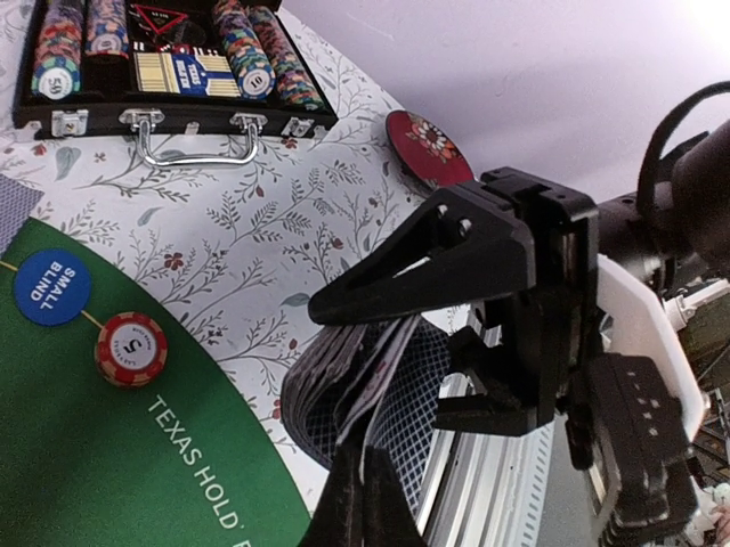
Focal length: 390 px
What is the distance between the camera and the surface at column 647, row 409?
about 0.072 meters
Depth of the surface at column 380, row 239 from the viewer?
about 0.373 meters
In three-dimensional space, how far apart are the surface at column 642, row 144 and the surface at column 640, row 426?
about 0.632 meters
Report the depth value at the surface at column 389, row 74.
about 0.597 meters
